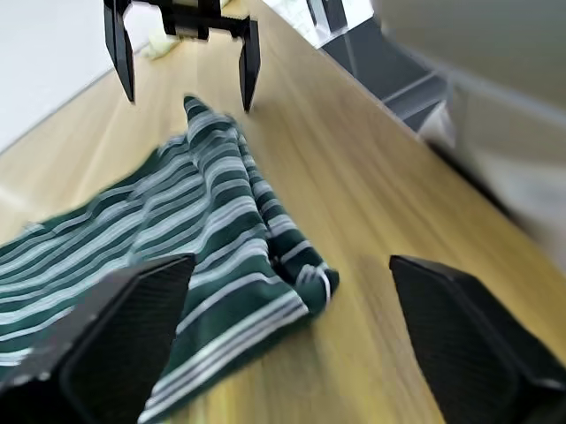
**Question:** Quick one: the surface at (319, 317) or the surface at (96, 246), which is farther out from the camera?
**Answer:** surface at (96, 246)

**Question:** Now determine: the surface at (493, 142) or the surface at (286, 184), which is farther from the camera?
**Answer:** surface at (286, 184)

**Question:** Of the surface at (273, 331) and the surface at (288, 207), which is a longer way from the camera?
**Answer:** surface at (288, 207)

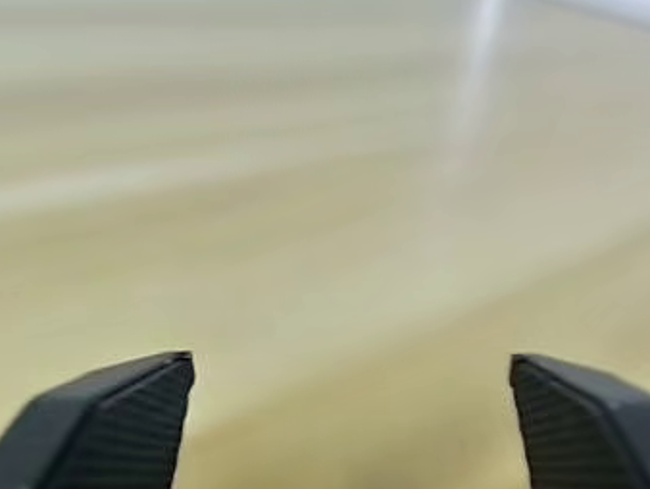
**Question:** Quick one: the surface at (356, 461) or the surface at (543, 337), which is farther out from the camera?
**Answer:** surface at (543, 337)

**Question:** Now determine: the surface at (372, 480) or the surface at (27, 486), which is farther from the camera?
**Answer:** surface at (372, 480)

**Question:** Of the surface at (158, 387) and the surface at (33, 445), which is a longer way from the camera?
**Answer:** surface at (158, 387)

